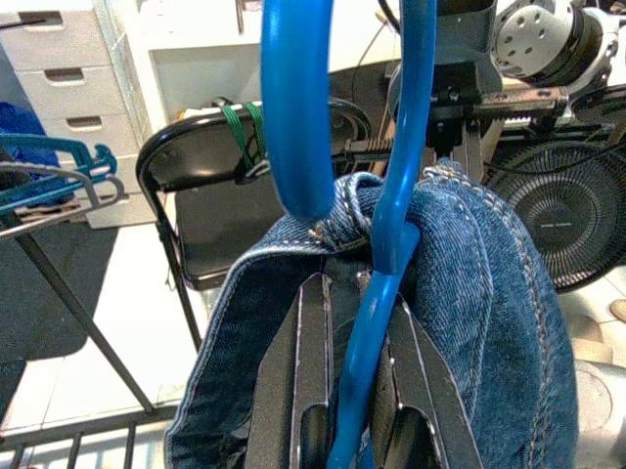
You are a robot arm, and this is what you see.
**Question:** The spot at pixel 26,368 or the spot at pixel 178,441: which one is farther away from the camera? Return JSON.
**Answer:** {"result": "spot at pixel 26,368"}

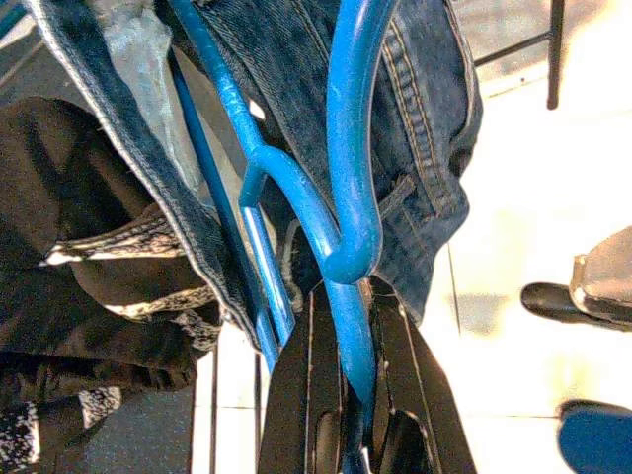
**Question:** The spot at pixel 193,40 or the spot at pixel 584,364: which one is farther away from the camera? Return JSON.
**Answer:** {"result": "spot at pixel 584,364"}

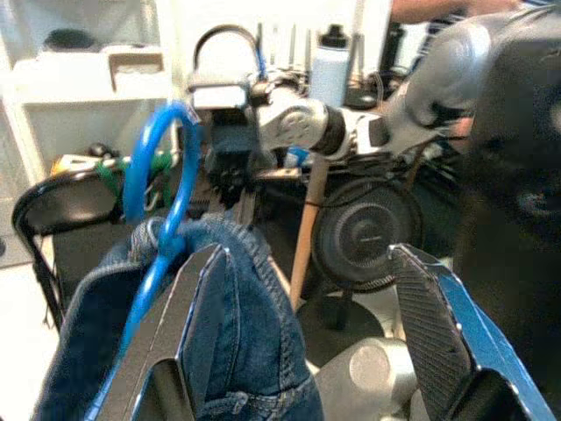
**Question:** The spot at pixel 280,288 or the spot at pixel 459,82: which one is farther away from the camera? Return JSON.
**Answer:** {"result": "spot at pixel 459,82"}

